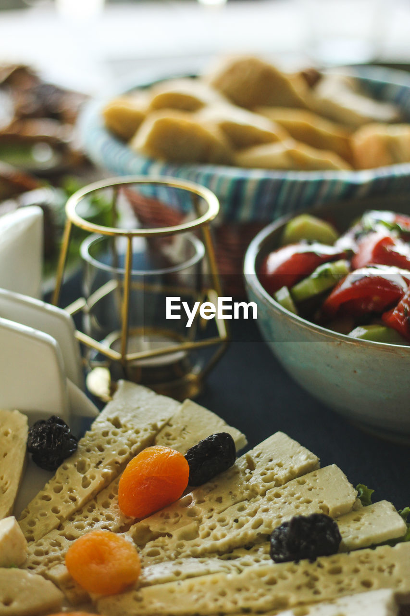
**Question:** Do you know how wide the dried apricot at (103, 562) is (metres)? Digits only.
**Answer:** 0.034

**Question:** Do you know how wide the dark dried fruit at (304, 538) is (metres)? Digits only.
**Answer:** 0.021

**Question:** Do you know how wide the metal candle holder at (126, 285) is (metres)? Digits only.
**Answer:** 0.100

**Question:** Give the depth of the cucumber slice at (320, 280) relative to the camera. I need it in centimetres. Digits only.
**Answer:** 51.1

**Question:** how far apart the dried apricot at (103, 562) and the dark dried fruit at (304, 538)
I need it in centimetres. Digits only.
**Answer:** 9.2

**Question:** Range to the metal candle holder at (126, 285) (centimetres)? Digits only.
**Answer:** 50.7

